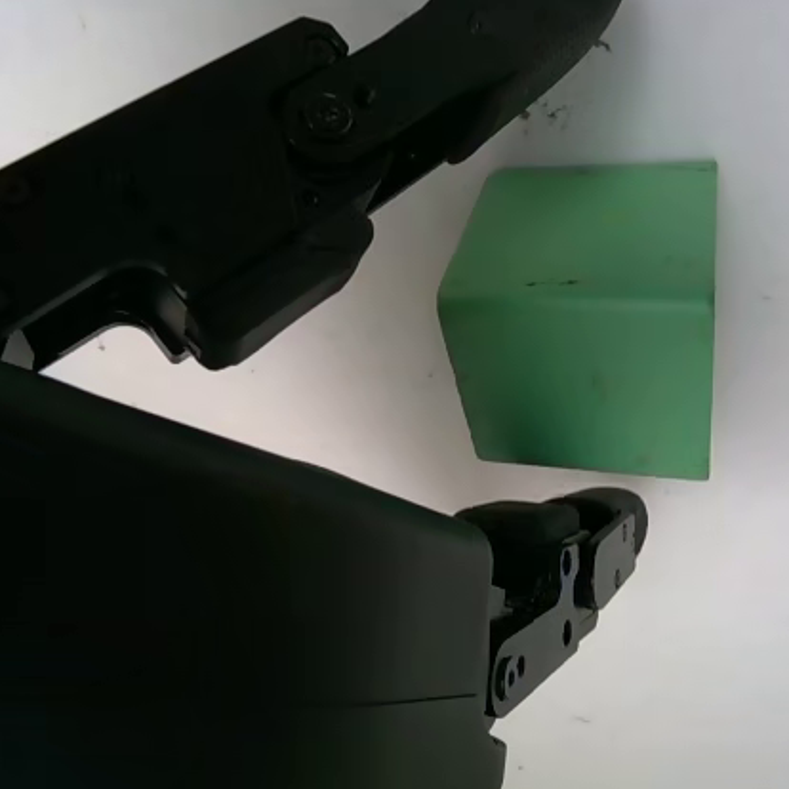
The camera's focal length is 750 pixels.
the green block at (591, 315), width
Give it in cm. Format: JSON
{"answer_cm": 5}
